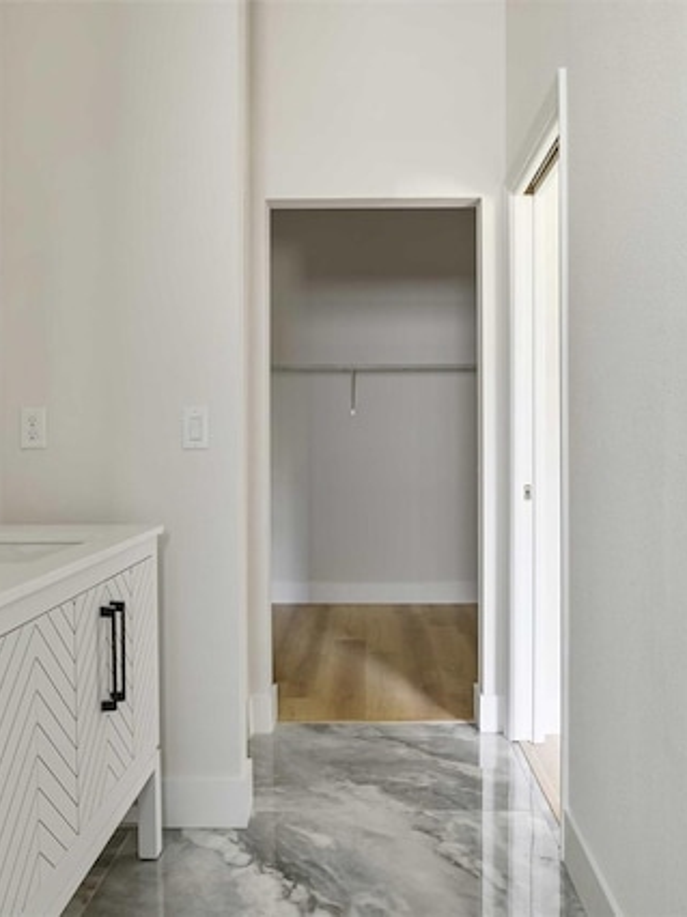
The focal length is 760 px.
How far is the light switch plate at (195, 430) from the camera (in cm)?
211.3
